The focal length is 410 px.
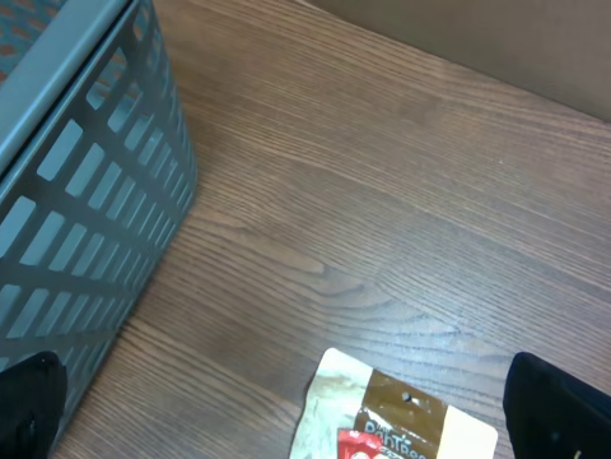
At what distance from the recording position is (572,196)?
1.350ft

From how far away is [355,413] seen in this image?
0.342 meters

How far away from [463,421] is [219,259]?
25.6 cm

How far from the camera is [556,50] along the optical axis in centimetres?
39.4

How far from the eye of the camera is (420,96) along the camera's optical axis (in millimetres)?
439

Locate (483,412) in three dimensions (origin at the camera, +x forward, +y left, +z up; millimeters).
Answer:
(361, -151, -156)

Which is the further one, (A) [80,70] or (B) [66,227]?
(B) [66,227]

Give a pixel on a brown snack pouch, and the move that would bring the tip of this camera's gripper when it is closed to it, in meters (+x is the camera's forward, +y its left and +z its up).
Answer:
(400, 415), offset (0.253, -0.085, -0.120)

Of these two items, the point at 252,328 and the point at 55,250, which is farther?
the point at 252,328

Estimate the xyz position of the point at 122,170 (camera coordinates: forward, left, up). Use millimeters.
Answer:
(241, 110, 35)

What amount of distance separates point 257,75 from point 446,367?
1.129ft

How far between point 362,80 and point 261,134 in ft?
0.402

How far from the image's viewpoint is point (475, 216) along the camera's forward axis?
1.331 ft

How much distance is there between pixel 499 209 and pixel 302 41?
27.2 centimetres

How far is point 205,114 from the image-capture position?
1.415ft

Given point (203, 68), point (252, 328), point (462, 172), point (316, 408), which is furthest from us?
point (203, 68)

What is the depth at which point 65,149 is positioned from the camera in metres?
0.187

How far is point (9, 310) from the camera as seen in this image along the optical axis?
0.621ft
